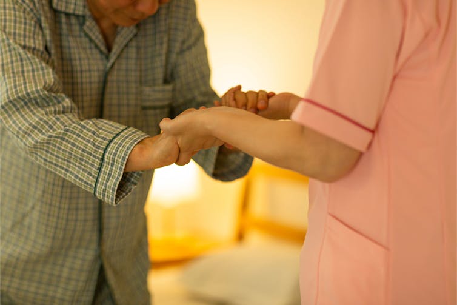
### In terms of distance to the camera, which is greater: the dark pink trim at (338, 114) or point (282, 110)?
point (282, 110)

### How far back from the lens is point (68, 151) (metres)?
2.023m

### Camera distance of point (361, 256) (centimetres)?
167.0cm

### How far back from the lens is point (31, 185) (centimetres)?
234.4cm

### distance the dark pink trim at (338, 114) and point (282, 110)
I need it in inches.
20.4in

